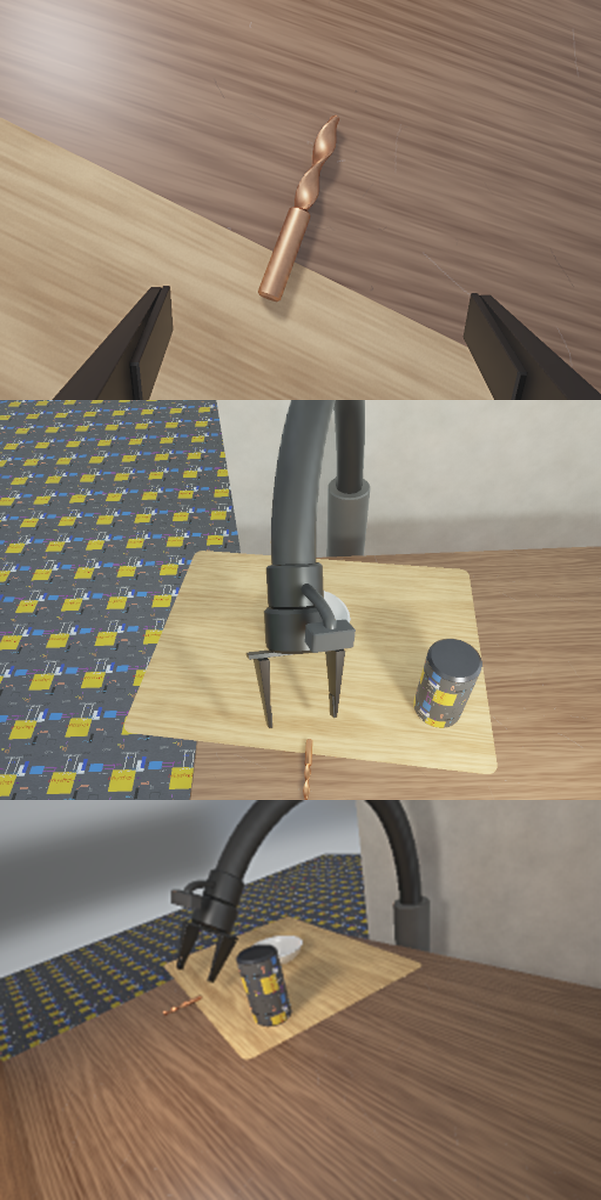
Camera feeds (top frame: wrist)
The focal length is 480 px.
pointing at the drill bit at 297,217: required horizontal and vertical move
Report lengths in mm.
left: 5 mm, up: 3 mm
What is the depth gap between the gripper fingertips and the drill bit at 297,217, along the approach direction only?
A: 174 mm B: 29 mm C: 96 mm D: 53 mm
D
